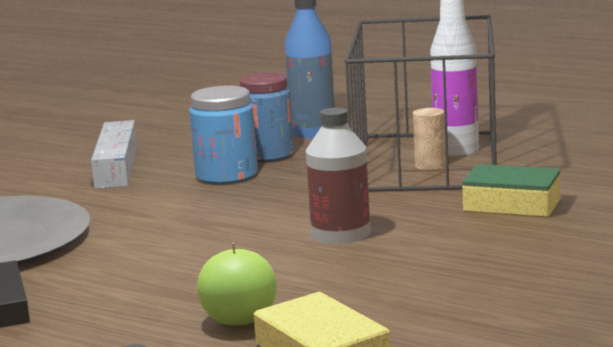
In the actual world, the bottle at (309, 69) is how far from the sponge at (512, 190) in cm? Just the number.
44
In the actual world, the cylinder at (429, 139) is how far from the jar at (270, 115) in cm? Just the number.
22
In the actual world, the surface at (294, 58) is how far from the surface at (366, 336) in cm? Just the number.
78
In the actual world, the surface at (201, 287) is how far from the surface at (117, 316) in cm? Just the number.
11
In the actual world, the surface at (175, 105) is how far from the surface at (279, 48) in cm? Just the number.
41
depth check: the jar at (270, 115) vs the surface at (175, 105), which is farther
surface at (175, 105)
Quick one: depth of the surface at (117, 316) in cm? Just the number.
133
